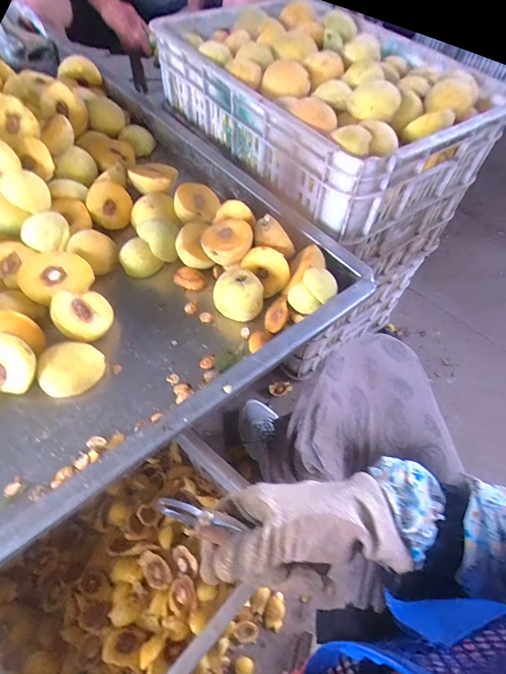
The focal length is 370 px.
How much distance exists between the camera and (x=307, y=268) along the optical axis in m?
0.45

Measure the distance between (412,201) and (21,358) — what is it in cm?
56.6

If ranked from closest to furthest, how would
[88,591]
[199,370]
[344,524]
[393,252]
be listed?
[344,524], [199,370], [88,591], [393,252]

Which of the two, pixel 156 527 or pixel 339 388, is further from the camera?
pixel 156 527

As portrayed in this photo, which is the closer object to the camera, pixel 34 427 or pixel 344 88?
pixel 34 427

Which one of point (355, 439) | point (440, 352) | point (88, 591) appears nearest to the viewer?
point (355, 439)

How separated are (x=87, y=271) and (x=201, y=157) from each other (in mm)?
274

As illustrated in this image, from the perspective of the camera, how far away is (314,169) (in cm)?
47.4

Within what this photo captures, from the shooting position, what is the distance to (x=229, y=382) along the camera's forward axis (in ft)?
1.19

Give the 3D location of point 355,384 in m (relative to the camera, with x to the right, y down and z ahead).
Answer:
(0.102, 0.047, 0.366)

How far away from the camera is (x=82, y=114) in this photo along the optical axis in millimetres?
620

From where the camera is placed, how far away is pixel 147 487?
0.55 metres

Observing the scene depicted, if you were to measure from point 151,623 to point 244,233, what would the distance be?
49.0cm

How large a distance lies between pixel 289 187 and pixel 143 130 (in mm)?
308

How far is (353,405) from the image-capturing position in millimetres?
368

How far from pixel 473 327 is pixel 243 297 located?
85.1 cm

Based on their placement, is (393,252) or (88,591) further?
(393,252)

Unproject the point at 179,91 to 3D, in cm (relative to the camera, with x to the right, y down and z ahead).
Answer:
(-13.0, -43.0, 66.6)

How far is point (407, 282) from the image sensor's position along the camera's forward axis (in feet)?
2.86

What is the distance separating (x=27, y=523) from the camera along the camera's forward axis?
29.0cm

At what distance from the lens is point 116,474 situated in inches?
12.39

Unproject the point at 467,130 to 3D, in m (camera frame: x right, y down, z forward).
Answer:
(0.282, -0.271, 0.496)

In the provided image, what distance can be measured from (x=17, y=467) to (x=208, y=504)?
0.822 feet
